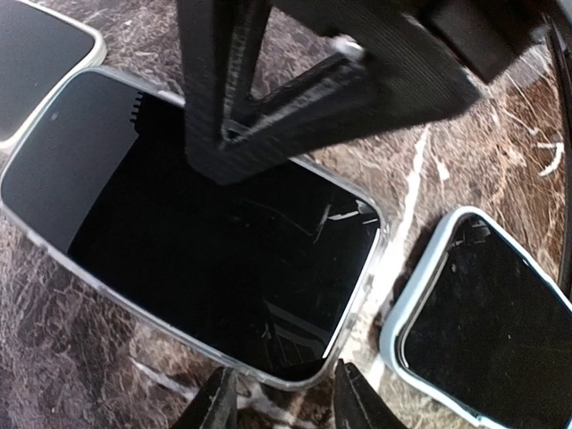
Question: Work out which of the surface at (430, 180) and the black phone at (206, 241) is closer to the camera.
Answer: The black phone at (206, 241) is in front.

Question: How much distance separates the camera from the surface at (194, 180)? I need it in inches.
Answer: The depth is 4.1 in.

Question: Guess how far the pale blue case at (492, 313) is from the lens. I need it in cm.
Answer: Its depth is about 10.0 cm.

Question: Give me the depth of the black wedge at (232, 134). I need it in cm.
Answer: It's 8.3 cm away.

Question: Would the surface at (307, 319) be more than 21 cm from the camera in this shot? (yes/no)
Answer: No

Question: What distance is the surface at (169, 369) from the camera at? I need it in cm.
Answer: About 9.4 cm.

